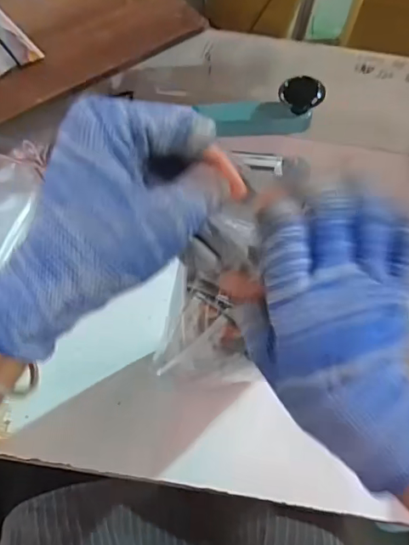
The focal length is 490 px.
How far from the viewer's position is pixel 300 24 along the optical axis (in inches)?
35.74

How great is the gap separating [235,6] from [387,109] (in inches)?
41.44

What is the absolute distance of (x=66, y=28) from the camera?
1.916 ft

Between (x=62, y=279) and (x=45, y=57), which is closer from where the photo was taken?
(x=62, y=279)

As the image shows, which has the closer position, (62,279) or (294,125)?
(62,279)

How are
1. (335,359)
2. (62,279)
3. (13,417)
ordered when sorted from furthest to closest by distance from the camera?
1. (13,417)
2. (335,359)
3. (62,279)

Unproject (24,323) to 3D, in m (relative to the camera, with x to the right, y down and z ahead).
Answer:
(-0.072, 0.020, 0.190)

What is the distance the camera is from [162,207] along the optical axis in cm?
19.3

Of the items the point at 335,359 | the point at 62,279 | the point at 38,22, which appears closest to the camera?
the point at 62,279

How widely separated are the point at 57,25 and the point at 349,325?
53.5 centimetres

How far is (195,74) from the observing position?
668mm

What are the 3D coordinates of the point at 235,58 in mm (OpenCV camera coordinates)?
(40, -279, 656)

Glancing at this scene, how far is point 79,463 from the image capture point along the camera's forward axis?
0.493 metres

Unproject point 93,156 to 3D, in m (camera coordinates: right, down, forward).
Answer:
(-0.044, -0.045, 0.193)

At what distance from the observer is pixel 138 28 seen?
23.40 inches

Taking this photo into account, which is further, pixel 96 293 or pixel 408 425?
pixel 408 425

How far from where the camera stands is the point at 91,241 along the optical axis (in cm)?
18.7

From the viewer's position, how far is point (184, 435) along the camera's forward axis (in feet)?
1.693

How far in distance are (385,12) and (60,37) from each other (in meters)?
1.069

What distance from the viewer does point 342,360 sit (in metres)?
0.231

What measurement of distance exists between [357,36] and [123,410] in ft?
4.202

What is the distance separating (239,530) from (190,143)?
0.459m
